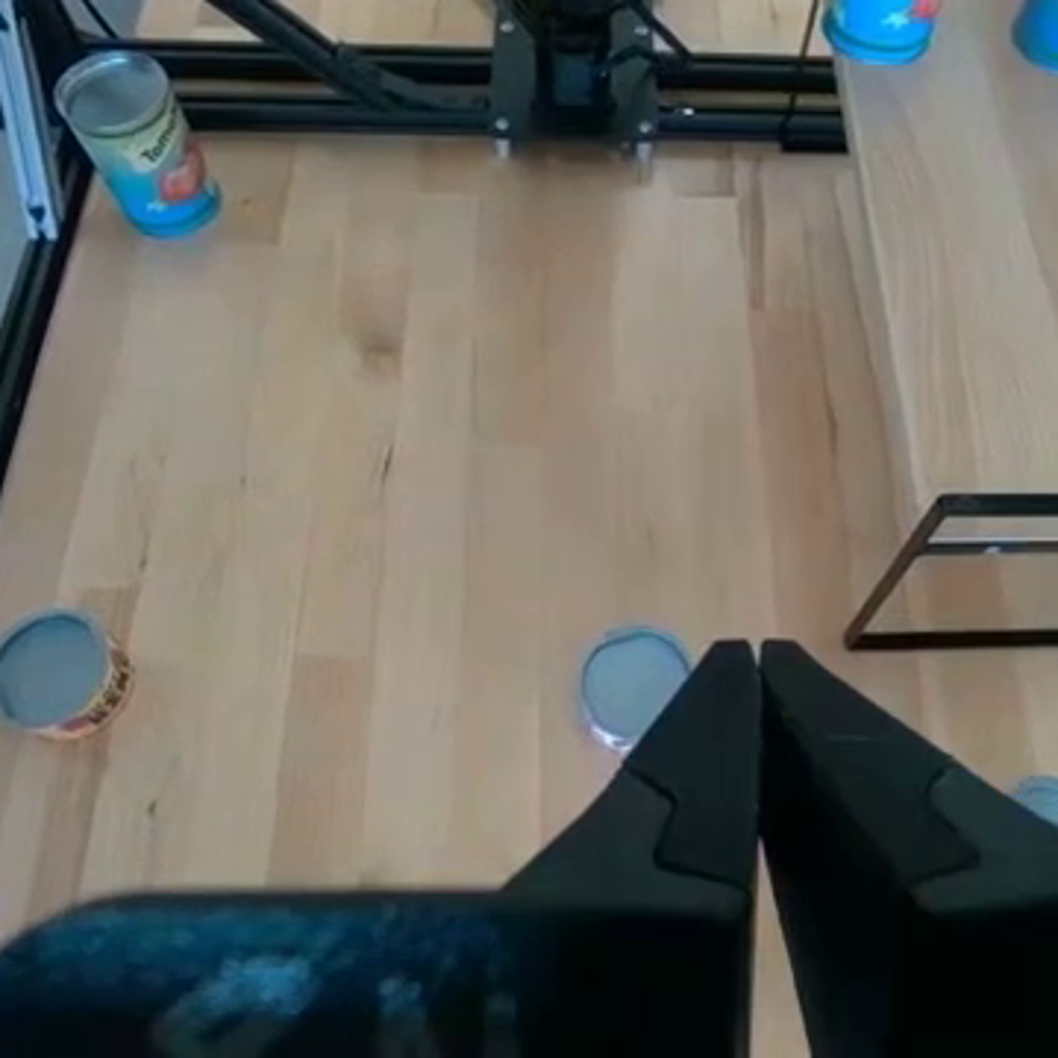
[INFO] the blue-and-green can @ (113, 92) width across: 6.6 centimeters
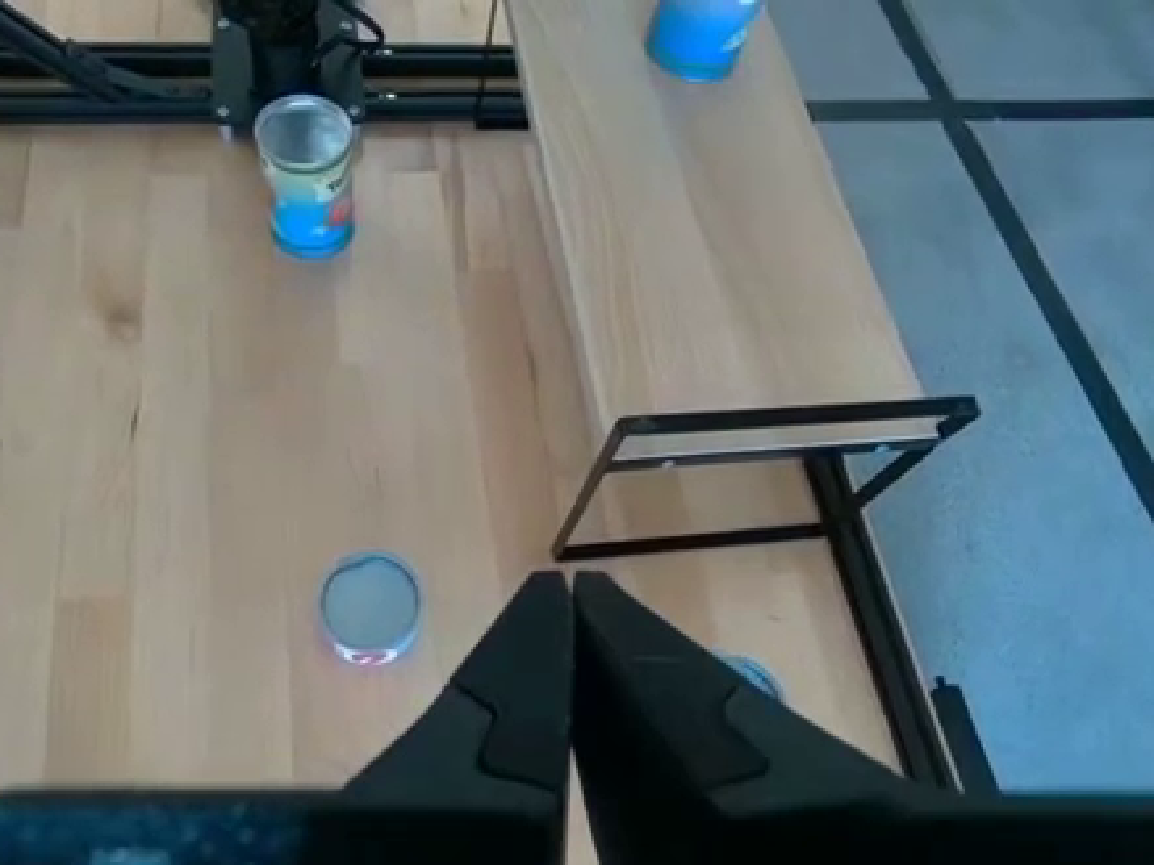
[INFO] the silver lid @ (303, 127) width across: 6.9 centimeters
